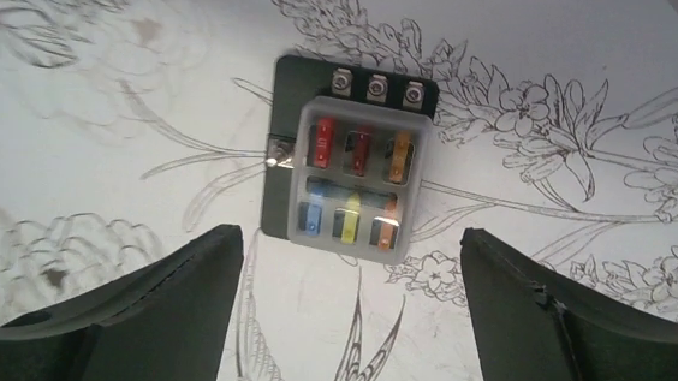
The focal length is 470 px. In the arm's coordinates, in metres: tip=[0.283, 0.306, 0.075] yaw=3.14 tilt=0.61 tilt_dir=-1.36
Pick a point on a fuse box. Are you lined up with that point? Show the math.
Fuse box: pixel (352, 172)
Going straight down, the gripper lands at: (359, 198)
Gap right in the picture ~ -0.002 m
Gap up in the picture ~ 0.011 m
Picture right, in the arm's axes = (cos(yaw), sin(yaw)) = (cos(3.14), sin(3.14)) = (-1.000, 0.002)
Picture up, in the arm's axes = (-sin(yaw), cos(yaw)) = (-0.002, -1.000)
Move = gap right * picture right + gap up * picture up = -0.002 * (-1.000, 0.002) + 0.011 * (-0.002, -1.000) = (0.002, -0.011) m
Target = tip + move = (0.283, 0.306) + (0.002, -0.011) = (0.285, 0.295) m
Length of the move = sqrt(0.002**2 + (-0.011)**2) = 0.011 m
Lined up (within 0.02 m)? 0.011 < 0.02, so yes
